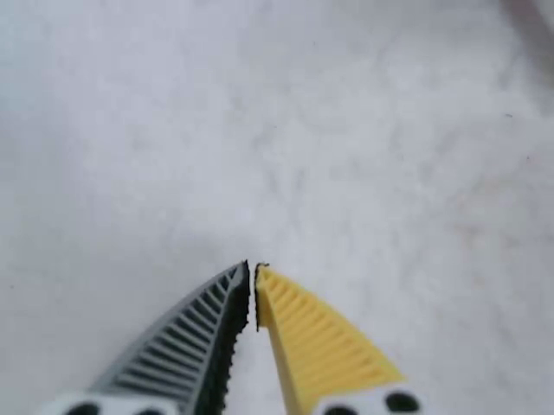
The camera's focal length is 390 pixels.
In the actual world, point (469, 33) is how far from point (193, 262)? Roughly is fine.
6 inches

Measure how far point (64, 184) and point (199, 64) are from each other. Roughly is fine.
3 inches

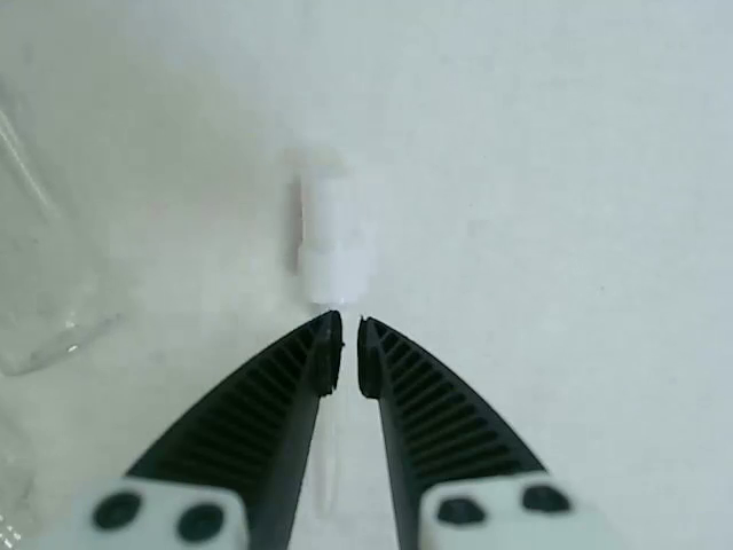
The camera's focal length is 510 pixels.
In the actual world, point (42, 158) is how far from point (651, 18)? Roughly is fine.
8 inches

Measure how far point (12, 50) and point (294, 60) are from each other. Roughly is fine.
3 inches

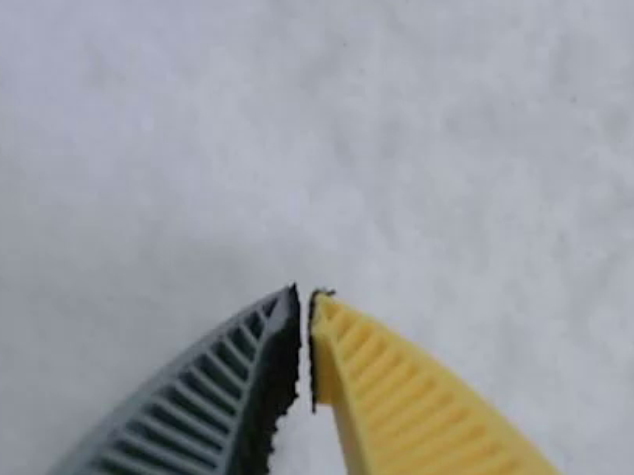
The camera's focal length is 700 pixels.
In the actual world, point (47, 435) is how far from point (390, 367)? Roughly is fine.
3 inches

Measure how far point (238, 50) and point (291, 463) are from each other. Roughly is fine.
3 inches

